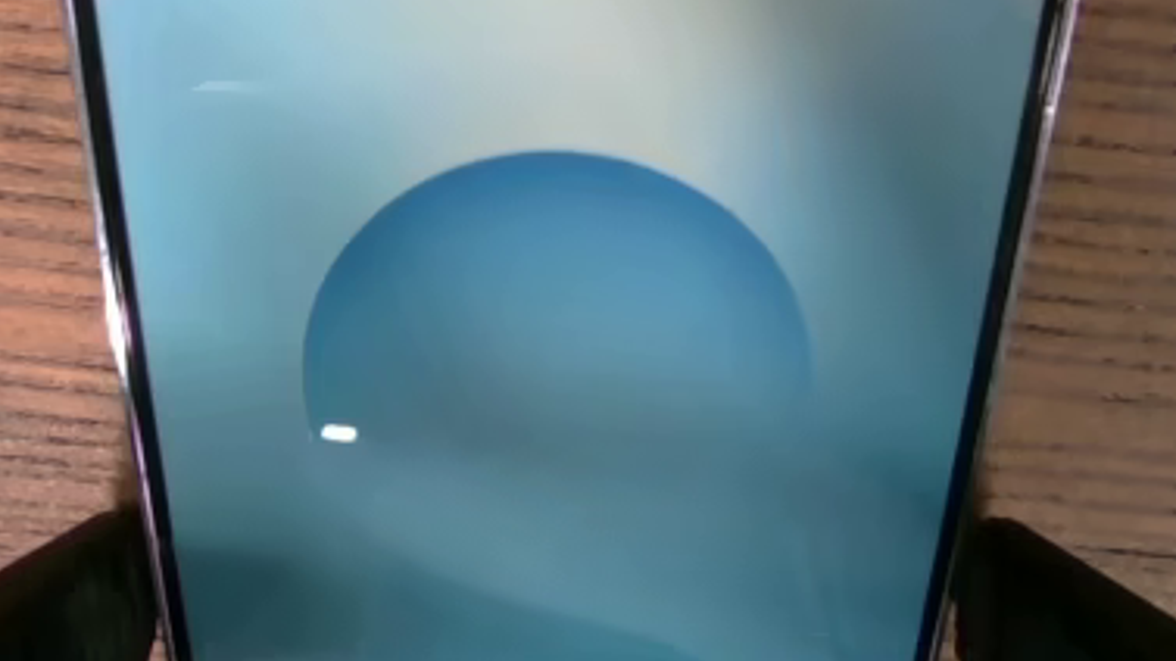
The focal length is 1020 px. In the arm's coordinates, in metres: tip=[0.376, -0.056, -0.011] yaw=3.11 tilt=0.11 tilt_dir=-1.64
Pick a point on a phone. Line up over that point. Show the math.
Phone: pixel (569, 48)
Spot straight below the gripper: (565, 567)
Gap right in the picture ≈ -0.001 m
Gap up in the picture ≈ 0.050 m
Picture right, in the arm's axes = (cos(yaw), sin(yaw)) = (cos(3.11), sin(3.11)) = (-1.000, 0.032)
Picture up, in the arm's axes = (-sin(yaw), cos(yaw)) = (-0.032, -1.000)
Move = gap right * picture right + gap up * picture up = -0.001 * (-1.000, 0.032) + 0.050 * (-0.032, -1.000) = (-0.001, -0.050) m
Target = tip + move = (0.376, -0.056) + (-0.001, -0.050) = (0.375, -0.106) m
Distance to move = sqrt((-0.001)^2 + (-0.050)^2) = 0.050 m
Lined up to begin with (within 0.02 m)? 0.050 >= 0.02, so no
